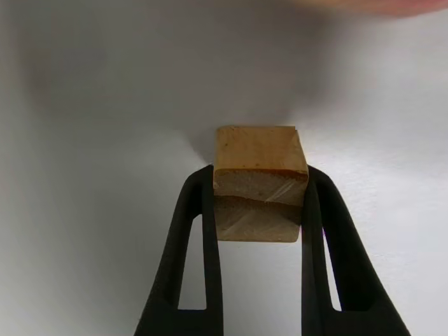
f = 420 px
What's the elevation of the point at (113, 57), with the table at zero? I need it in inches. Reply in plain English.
Its height is 0.0 inches.
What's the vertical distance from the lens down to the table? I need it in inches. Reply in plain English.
The camera is at 5.5 inches.
